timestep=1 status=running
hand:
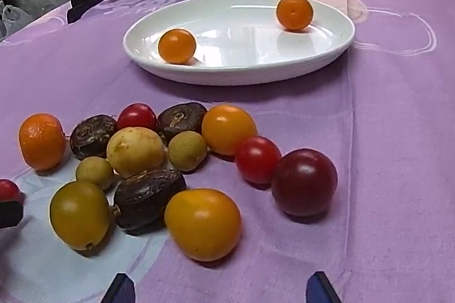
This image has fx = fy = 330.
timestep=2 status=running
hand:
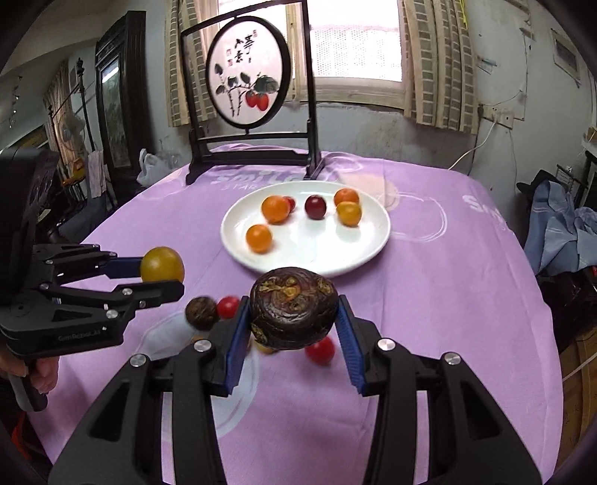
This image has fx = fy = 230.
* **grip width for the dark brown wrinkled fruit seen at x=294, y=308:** 43 millimeters
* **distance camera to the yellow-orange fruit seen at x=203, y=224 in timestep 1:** 162 millimeters
